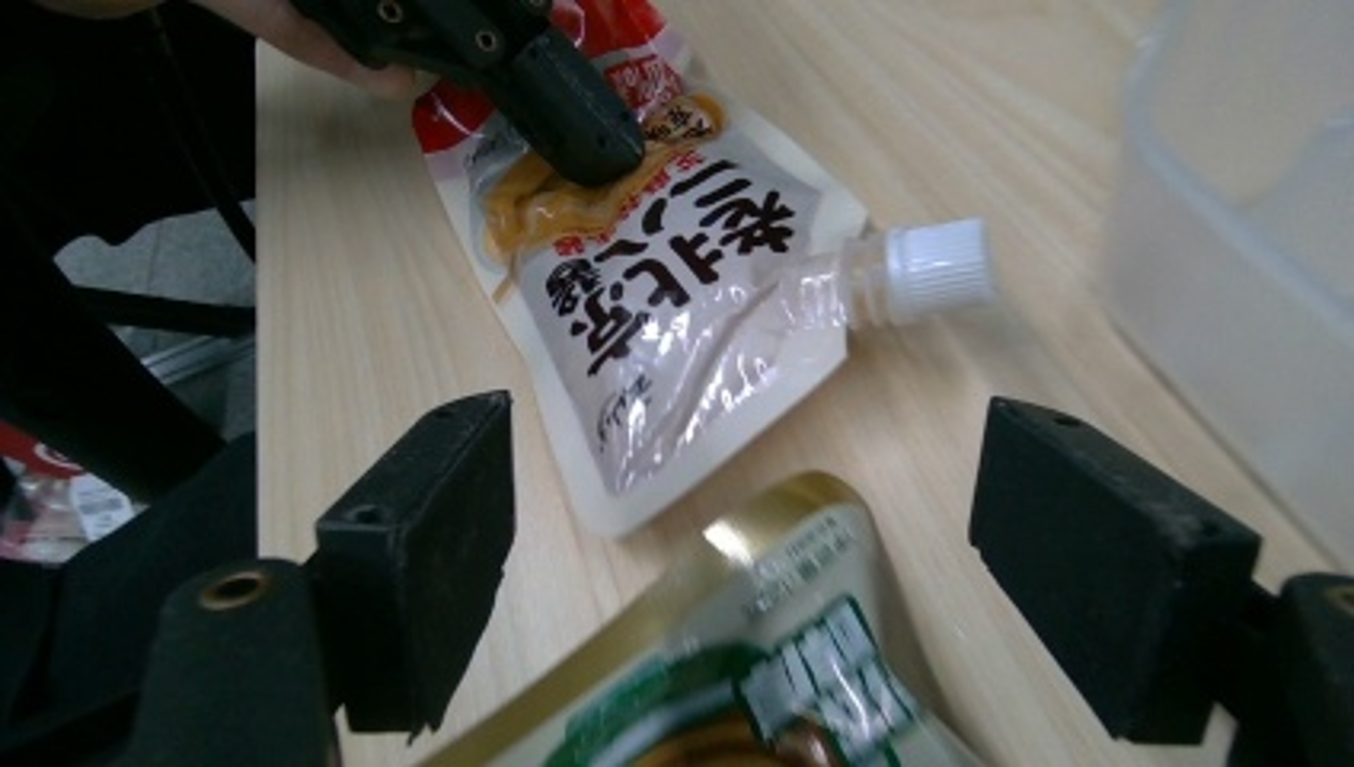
1. Is the white ribbed cap more than 40 mm in width? Answer yes or no.
No.
2. Do you think the packet seen at x=640, y=276 or the white ribbed cap is closer to the camera?
The white ribbed cap.
3. What's the spatial distance between the packet seen at x=640, y=276 and the container seen at x=1227, y=257?
107 mm.
4. Could you estimate how far the container seen at x=1227, y=257 is from the camera?
106 mm.
